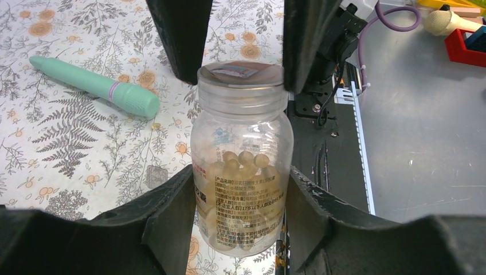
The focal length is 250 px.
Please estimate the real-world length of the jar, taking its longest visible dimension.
0.098 m.
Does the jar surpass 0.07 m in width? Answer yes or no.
No.
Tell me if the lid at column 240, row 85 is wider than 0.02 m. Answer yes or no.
Yes.
